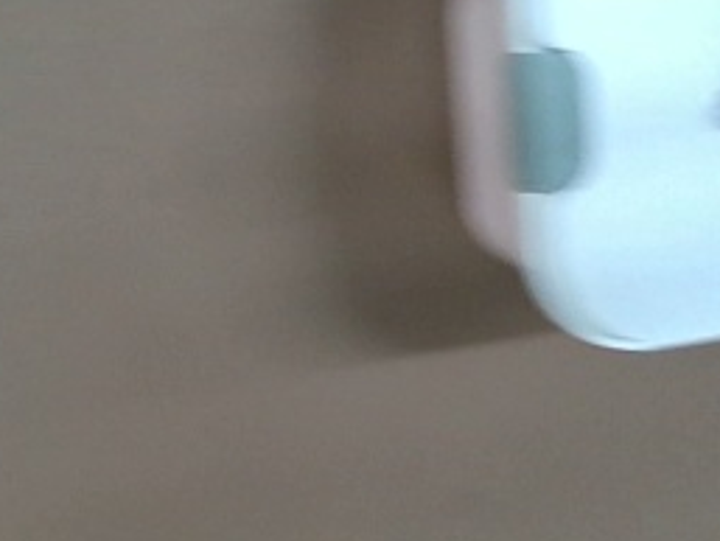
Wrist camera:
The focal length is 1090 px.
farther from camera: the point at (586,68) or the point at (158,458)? Probably the point at (158,458).
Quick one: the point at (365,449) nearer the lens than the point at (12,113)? no
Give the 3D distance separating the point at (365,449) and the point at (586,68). 0.281m
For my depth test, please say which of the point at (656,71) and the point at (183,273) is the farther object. The point at (183,273) is deeper.
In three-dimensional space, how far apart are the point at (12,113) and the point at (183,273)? It comes to 0.131m.
